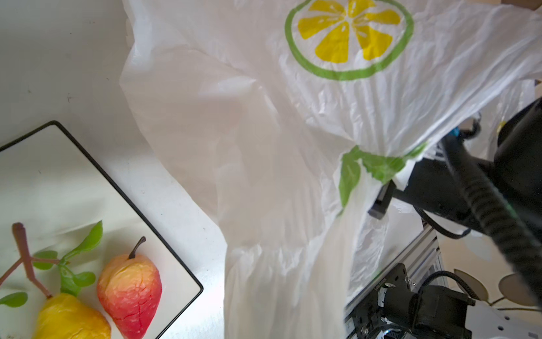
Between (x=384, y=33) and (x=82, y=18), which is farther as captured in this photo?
(x=82, y=18)

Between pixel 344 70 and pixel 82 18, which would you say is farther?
pixel 82 18

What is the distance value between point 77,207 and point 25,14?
18.3 centimetres

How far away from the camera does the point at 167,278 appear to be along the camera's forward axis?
0.795 feet

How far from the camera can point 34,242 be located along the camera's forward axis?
19.3 centimetres

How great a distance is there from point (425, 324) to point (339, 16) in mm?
438

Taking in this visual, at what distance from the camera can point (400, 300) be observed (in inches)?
16.18

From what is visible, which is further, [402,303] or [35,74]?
[402,303]

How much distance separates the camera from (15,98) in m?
0.20

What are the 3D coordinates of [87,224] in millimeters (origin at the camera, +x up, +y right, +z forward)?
(-50, -179, 213)

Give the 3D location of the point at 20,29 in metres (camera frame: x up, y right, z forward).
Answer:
(0.125, -0.241, 0.214)

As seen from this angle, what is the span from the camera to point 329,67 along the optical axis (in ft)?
0.33

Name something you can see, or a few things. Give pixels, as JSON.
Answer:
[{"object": "crinkly lemon-printed plastic bag", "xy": [263, 113]}]

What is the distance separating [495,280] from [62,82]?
922 mm

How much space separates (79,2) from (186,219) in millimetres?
252

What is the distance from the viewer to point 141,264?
19.7 centimetres

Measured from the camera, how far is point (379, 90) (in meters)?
0.09

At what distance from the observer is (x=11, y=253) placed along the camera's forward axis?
18.7 centimetres
